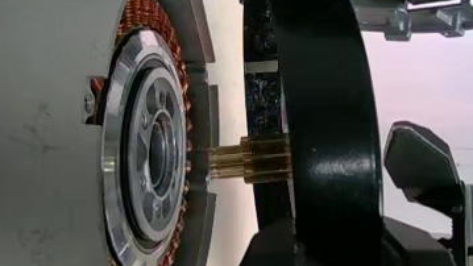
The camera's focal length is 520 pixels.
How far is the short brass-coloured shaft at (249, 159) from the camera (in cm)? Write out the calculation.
Actual size ~ 1.2 cm
Edge pixels: (248, 137), (251, 183)
Size in pixels = sqrt((251 - 248)**2 + (183 - 137)**2) = 46 px
Depth = focal length * actual size / size in pixels = 520 * 1.2 / 46 = 13.6 cm
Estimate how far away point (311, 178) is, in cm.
8.5
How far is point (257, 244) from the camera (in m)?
0.082
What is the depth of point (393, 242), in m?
0.082
